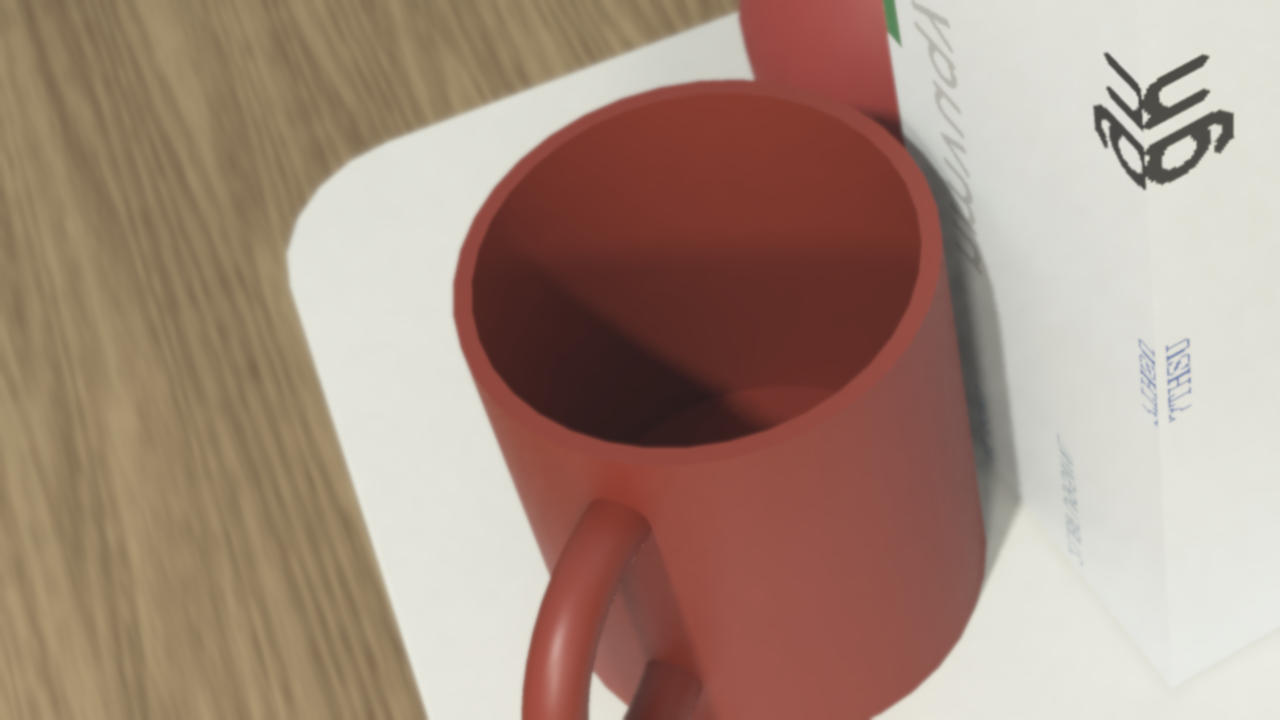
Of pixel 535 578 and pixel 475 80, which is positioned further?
pixel 475 80

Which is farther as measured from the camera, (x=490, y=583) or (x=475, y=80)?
(x=475, y=80)

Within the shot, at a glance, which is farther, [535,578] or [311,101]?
[311,101]

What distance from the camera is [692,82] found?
0.417m

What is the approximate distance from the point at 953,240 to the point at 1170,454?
2.28 inches

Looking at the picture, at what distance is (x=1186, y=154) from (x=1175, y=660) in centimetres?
11.9

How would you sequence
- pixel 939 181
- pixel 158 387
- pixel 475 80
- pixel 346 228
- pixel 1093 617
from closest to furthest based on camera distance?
pixel 939 181
pixel 1093 617
pixel 346 228
pixel 158 387
pixel 475 80

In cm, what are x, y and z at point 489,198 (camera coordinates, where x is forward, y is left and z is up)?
(41.0, 2.3, 2.5)

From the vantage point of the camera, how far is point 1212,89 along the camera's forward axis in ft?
1.061

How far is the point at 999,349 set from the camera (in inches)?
16.68

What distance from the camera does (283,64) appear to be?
1.017 m

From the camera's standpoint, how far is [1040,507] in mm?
447

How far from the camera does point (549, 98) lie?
53.6cm

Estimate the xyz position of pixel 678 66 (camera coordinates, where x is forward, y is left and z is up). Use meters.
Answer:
(0.534, -0.008, 0.059)

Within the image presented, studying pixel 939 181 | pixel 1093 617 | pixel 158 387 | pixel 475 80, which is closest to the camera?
pixel 939 181

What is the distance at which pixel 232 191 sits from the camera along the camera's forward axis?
3.216 feet

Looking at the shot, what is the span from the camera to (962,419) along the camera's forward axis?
0.415 m

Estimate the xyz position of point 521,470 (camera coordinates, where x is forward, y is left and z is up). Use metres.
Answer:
(0.399, 0.018, -0.017)

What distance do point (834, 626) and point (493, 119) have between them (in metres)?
0.165

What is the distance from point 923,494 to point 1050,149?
0.229ft

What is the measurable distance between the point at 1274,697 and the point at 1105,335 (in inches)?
3.38

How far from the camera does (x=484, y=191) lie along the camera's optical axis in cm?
52.3

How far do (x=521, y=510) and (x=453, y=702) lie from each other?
4.0 centimetres
